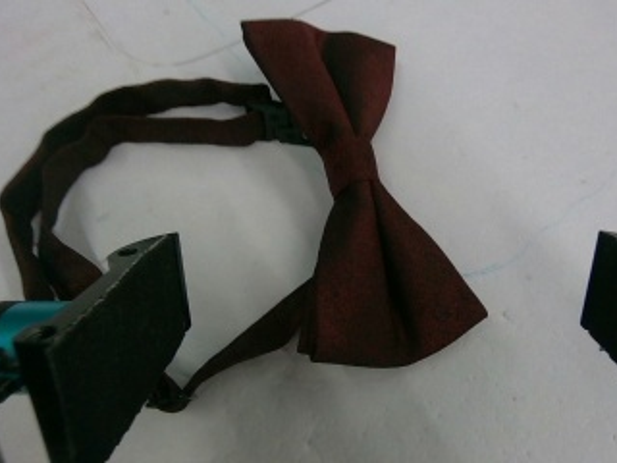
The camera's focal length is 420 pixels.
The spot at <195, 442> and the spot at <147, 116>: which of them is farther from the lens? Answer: Between the spot at <195, 442> and the spot at <147, 116>, the more distant from the lens is the spot at <147, 116>.
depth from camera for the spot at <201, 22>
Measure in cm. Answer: Measured from the camera, the spot at <201, 22> is 17.4 cm away.
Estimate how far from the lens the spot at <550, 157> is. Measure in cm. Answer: From the viewpoint of this photo, the spot at <550, 157> is 15.4 cm away.
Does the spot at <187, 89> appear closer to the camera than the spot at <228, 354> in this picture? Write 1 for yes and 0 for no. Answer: 0
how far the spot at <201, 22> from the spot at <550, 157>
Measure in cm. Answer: In the real scene, the spot at <201, 22> and the spot at <550, 157> are separated by 14.9 cm, point to point.
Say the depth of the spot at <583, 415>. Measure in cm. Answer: The spot at <583, 415> has a depth from the camera of 12.3 cm.
